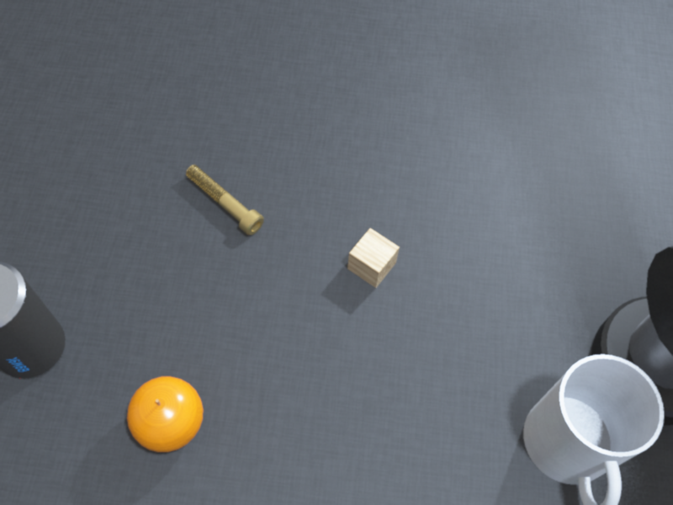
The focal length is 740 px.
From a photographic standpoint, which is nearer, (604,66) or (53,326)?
(53,326)

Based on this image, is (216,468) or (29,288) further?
(216,468)

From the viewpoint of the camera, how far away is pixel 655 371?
0.665 metres

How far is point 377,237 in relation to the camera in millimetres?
742

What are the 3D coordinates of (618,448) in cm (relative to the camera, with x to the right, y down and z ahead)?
(25.1, 17.4, 65.9)

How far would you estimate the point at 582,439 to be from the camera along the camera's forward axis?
1.886 feet

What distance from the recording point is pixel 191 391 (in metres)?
0.652

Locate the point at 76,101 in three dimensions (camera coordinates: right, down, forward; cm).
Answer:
(-30.0, -17.4, 85.4)

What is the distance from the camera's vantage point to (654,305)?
2.002ft

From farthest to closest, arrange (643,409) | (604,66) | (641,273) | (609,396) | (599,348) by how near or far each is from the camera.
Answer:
(604,66) → (641,273) → (599,348) → (609,396) → (643,409)

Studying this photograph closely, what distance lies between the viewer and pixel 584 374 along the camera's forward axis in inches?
25.27

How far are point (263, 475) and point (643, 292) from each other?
1.391 feet

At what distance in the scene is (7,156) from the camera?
816 mm

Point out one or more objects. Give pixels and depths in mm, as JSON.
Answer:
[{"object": "bolt", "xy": [226, 201], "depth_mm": 775}, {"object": "cube", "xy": [373, 257], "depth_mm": 731}, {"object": "mug", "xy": [599, 415], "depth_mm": 696}]

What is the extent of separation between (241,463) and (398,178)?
1.138 feet

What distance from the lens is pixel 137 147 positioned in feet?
2.713

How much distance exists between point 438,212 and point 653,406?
0.982ft

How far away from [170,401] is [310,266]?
0.683 ft
